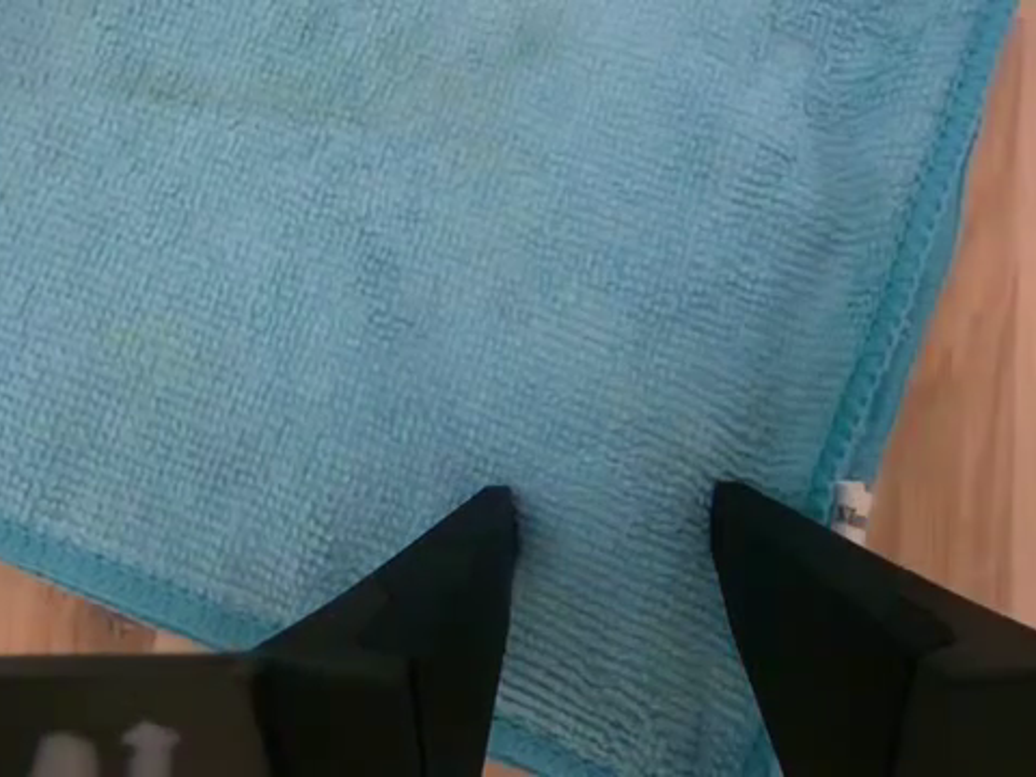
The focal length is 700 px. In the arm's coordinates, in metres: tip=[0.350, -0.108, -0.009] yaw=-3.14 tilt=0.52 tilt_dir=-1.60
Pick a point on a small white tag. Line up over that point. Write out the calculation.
Small white tag: pixel (851, 508)
Going straight down, the gripper lands at: (608, 518)
Gap right in the image ~ 0.036 m
Gap up in the image ~ 0.002 m
Image right, in the arm's axes = (cos(yaw), sin(yaw)) = (cos(-3.14), sin(-3.14)) = (-1.000, -0.002)
Image up, in the arm's axes = (-sin(yaw), cos(yaw)) = (0.002, -1.000)
Move = gap right * image right + gap up * image up = 0.036 * (-1.000, -0.002) + 0.002 * (0.002, -1.000) = (-0.036, -0.002) m
New position = tip + move = (0.350, -0.108) + (-0.036, -0.002) = (0.314, -0.110) m
Distance to move = sqrt((-0.036)**2 + (-0.002)**2) = 0.036 m
Lined up to begin with (within 0.02 m)? 0.036 >= 0.02, so no
